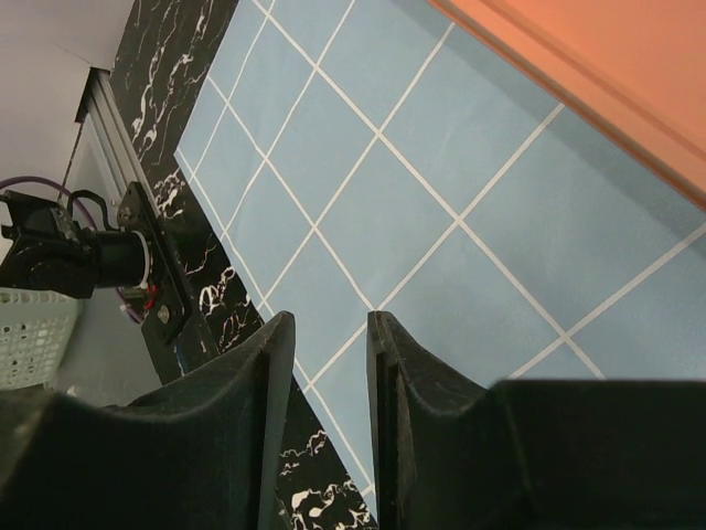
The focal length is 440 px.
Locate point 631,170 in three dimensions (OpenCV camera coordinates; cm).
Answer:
(12.1, -4.3, 18.7)

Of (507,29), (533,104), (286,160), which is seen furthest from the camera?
(286,160)

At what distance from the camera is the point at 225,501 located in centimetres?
6.7

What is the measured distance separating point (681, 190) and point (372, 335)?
0.150m

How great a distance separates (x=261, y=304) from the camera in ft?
1.185

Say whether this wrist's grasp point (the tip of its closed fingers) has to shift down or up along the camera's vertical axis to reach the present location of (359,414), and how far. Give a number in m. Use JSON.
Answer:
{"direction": "down", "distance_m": 0.082}

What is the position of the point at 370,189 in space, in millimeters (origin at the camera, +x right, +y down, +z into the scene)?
(11, -52, 284)

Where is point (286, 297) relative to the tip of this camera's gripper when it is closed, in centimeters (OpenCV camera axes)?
(-4.5, 0.6, 19.1)

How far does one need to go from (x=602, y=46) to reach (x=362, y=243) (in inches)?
6.51

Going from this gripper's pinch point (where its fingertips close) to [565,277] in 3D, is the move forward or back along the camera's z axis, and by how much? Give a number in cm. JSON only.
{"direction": "forward", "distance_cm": 5.7}

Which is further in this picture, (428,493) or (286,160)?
(286,160)

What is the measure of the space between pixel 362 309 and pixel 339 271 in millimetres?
33

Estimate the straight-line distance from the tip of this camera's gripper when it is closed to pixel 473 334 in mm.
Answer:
117

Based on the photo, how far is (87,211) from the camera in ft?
1.918

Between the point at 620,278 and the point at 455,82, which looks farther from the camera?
the point at 455,82

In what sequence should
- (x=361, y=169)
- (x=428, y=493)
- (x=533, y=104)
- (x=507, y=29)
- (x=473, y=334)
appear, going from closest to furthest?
(x=428, y=493) → (x=507, y=29) → (x=533, y=104) → (x=473, y=334) → (x=361, y=169)

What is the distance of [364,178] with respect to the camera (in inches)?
11.27

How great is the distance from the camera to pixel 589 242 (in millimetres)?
199

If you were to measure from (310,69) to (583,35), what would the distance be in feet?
0.627

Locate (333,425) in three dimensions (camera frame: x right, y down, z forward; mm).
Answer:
(-14, 112, 310)

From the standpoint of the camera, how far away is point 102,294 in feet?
2.003

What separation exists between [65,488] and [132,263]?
1.552ft

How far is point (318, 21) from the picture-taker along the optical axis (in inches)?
12.27

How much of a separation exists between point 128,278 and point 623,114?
457 millimetres

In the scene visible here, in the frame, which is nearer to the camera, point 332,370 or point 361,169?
point 361,169

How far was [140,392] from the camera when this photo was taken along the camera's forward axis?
0.532 metres

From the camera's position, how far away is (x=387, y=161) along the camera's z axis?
0.274m
